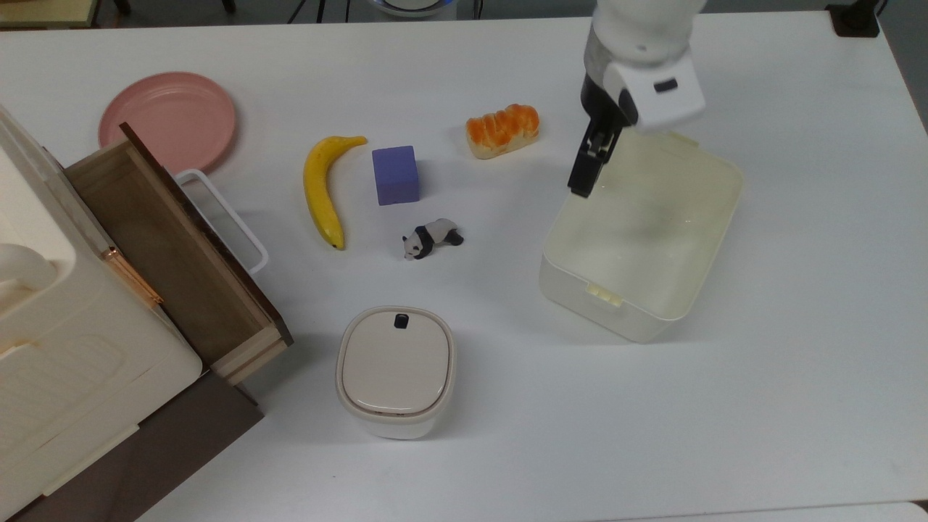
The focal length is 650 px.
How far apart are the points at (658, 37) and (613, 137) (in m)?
0.157
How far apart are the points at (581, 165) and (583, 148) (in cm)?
2.2
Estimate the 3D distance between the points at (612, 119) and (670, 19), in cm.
13.8
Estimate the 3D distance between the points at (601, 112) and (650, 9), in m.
0.143
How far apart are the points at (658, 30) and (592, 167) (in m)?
0.166
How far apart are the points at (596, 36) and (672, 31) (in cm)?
6.7
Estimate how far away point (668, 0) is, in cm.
50.0
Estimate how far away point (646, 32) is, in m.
0.534
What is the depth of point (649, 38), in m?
0.540
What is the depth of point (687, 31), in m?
0.553
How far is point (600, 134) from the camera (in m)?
0.671
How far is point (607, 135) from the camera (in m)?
0.665
